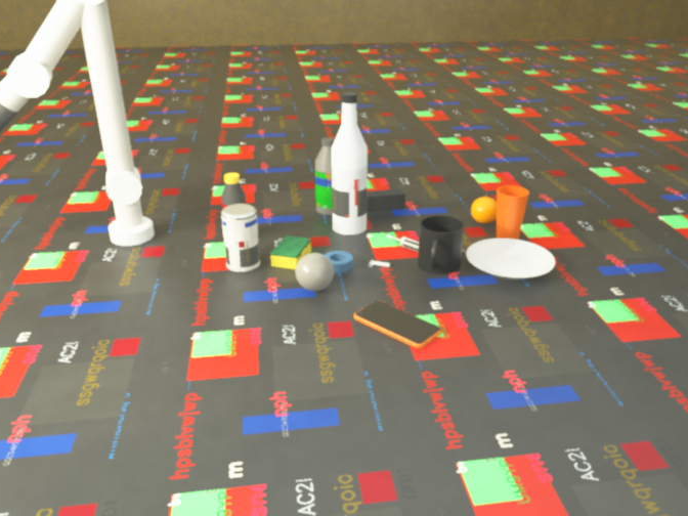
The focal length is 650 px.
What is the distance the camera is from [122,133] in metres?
1.30

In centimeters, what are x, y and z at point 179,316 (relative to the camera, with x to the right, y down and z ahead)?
(-28.5, 10.2, 113.2)

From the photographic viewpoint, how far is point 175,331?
109.1 centimetres

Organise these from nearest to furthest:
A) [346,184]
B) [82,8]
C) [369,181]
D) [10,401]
[10,401] < [82,8] < [346,184] < [369,181]

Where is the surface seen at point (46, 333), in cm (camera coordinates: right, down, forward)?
(-49.5, 12.5, 108.9)

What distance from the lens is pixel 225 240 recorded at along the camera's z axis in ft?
4.11

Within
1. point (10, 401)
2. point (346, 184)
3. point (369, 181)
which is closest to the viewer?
point (10, 401)

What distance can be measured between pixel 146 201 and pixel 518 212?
0.90m

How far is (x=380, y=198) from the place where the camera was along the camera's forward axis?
1536 mm

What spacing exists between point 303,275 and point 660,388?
23.99 inches

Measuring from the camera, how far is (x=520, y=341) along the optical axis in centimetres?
105.6

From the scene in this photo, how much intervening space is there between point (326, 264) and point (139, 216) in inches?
18.36

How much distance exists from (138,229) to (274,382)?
0.58m

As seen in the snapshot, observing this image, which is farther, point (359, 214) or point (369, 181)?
point (369, 181)

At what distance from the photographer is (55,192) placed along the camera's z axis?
5.464ft

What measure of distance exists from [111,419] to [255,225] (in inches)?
18.76

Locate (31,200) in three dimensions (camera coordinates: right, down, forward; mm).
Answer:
(-774, -143, 1622)

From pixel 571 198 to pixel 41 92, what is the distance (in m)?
1.22

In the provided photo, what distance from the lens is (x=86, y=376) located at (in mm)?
984

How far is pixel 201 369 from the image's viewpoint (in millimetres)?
997

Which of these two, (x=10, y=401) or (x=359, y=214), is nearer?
(x=10, y=401)

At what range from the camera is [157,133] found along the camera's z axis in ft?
7.04
